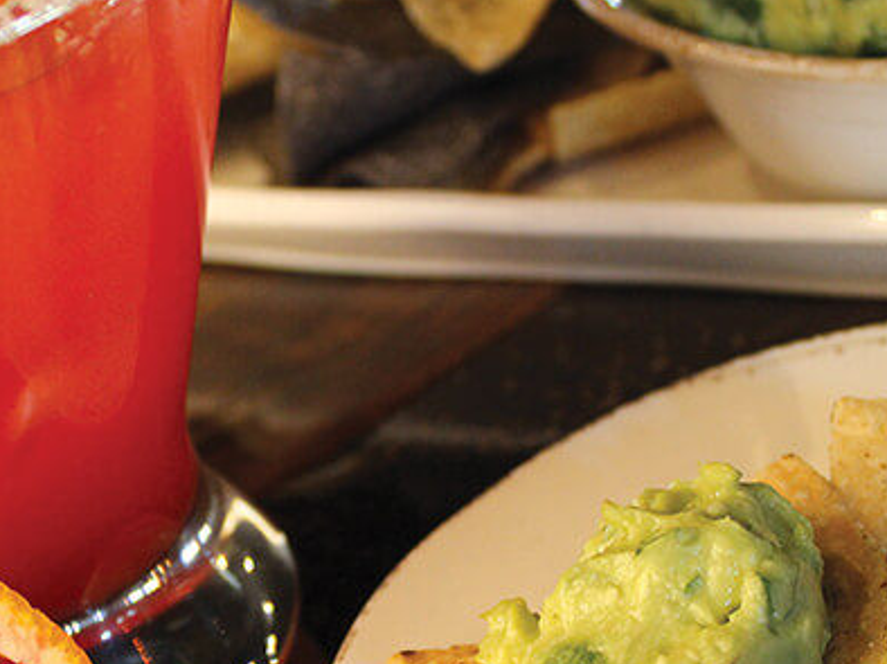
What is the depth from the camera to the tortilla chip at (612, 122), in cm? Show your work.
Edges: (542, 141), (697, 90)
Actual span across the line of sight ≈ 3.2 cm
Span in pixels = √((697 - 542)² + (141 - 90)²) = 163 px
Focal length ≈ 2100 px
Distance = focal length × actual span / span in pixels = 2100 × 3.2 / 163 = 41.2 cm
